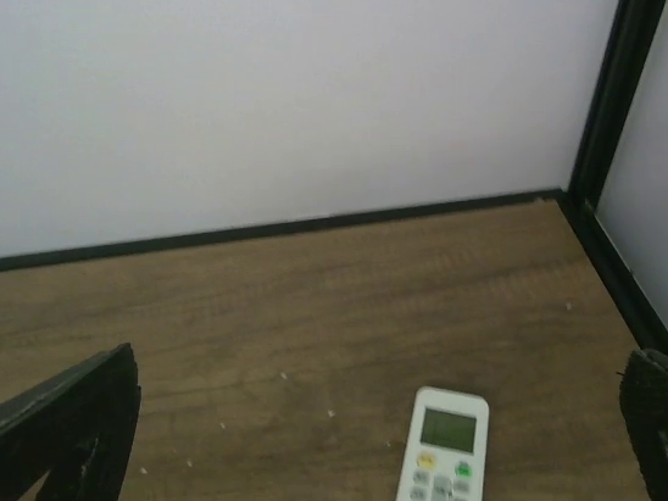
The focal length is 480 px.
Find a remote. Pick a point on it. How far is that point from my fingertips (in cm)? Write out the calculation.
Where the fingertips would meet: pixel (395, 380), depth ≈ 9.5 cm
Remote: pixel (443, 469), depth ≈ 32.3 cm
Forward = object depth - fingertip depth = 32.3 - 9.5 = 22.8 cm
Right of the fingertips ≈ 3.6 cm
Down from the fingertips ≈ 14.4 cm
Distance = sqrt(forward^2 + right^2 + down^2) = sqrt(22.8^2 + 3.6^2 + 14.4^2) = 27.2 cm
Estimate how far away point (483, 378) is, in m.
0.389
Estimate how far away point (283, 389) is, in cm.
39.1
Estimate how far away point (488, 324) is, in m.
0.426
